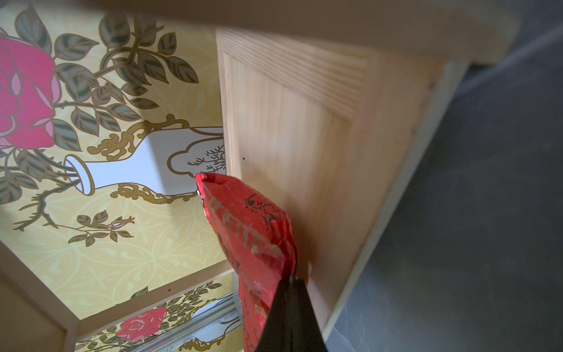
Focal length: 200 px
Q1. Guess how far pixel (123, 135) is from the lens. (Unit: m)
A1. 0.289

Q2. How much distance separates the camera from pixel (378, 168), in m?
A2. 0.060

Q3. Estimate the distance between the camera and pixel (120, 94). (Unit: m)
A3. 0.264

Q4. Which is farther out, pixel (273, 145) or pixel (464, 158)?
A4. pixel (273, 145)

